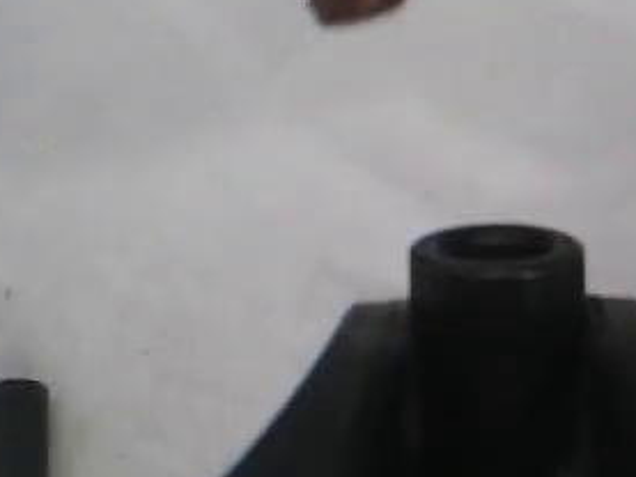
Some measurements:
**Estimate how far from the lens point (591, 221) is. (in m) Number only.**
0.440

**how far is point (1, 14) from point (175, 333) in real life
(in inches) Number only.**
5.2

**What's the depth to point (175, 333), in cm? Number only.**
36.6

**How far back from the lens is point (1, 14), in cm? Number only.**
40.8

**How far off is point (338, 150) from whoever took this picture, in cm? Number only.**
42.2

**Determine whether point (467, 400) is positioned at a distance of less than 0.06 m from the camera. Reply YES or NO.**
NO.

